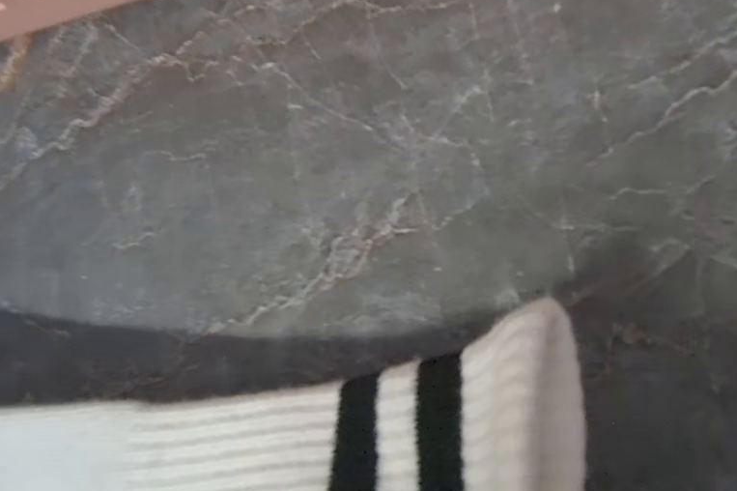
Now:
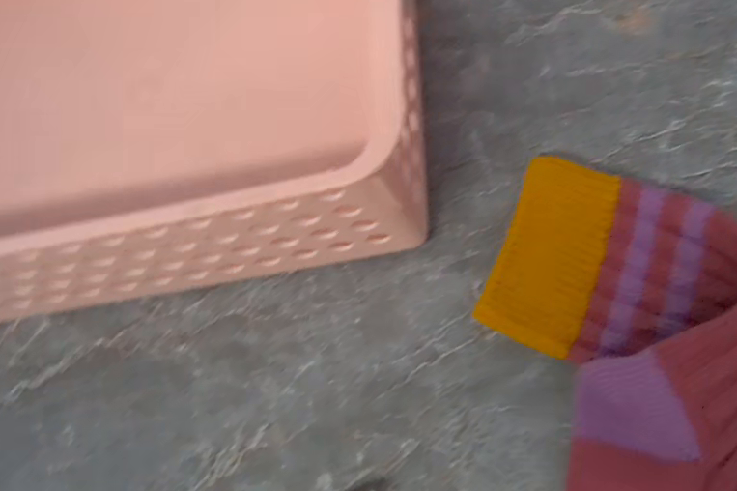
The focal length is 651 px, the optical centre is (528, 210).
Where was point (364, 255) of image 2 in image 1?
out of view
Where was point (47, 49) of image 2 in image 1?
out of view
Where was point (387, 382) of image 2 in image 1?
[621, 126]
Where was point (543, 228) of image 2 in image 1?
out of view
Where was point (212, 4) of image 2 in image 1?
out of view
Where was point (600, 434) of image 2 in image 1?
out of view
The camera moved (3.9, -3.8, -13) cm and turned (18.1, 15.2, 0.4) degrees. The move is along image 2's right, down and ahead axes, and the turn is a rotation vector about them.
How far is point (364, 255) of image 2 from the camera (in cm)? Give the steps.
Match in image 1: out of view, so can't triangulate
Estimated depth ≈ 26.8 cm
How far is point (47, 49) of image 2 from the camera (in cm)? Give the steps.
Match in image 1: out of view, so can't triangulate
Estimated depth ≈ 33.3 cm
